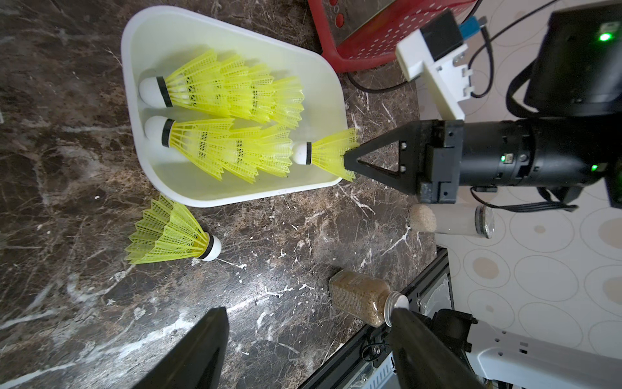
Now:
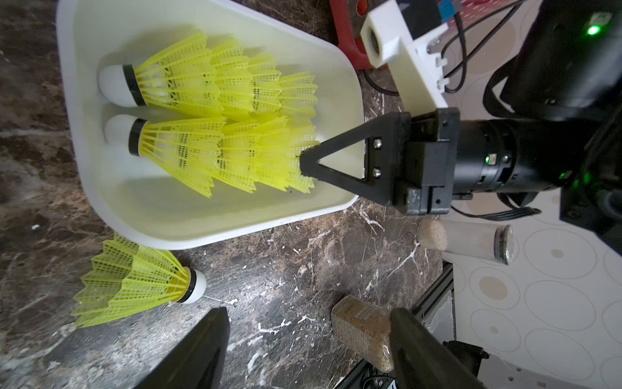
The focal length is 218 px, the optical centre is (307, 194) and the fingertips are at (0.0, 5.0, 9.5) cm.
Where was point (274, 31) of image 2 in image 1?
[267, 45]
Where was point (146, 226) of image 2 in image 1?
[179, 190]
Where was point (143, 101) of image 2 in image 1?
[171, 103]
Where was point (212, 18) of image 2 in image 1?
[219, 39]
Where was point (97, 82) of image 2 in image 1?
[138, 91]
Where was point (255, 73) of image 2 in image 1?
[254, 79]
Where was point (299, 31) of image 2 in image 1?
[288, 44]
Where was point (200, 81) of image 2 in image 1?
[213, 85]
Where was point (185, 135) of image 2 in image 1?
[205, 133]
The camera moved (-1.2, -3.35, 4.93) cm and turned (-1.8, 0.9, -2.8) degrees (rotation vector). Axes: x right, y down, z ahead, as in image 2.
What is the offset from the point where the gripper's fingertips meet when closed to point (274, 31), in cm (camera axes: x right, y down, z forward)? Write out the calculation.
Match in image 1: (267, 45)
Lens distortion: small
Corrected for the turn = (267, 45) rotated by (1.8, -0.9, 2.8) degrees = (270, 32)
Shift in x = 270 - 274 = -4 px, too small to triangulate
Estimated depth ≈ 18.8 cm
Right of the camera ≈ -2.9 cm
Down from the camera ≈ -13.2 cm
Offset = (right, down, depth) - fingertips = (-2.9, -13.2, 18.8) - (0.0, 5.0, 9.5) = (-2.9, -18.2, 9.3) cm
Between the fingers? no
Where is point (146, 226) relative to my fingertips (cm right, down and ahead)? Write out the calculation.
Match in image 1: (179, 190)
Lens distortion: small
Corrected for the turn = (179, 190) rotated by (1.8, -0.9, 2.8) degrees = (175, 177)
Shift in y = 177 - 226 = -49 px
Pixels from centre = 177 - 194 = -17 px
Depth = (focal length × move down - pixels from centre × move ahead) / shift = (218 × (-3.35) - (-17) × 4.93) / (-49) = (-730.3 - (-83.81)) / (-49) = -646.49 / (-49) = 13.2 cm
Right of the camera = (x - centre x) × depth / focal length = (146 - 307) × 13.2 / 218 = -9.7 cm
Down from the camera = (y - centre y) × depth / focal length = (226 - 194) × 13.2 / 218 = 1.9 cm
Offset = (right, down, depth) - fingertips = (-9.7, 1.9, 13.2) - (0.0, 5.0, 9.5) = (-9.7, -3.1, 3.7) cm
Between the fingers? no
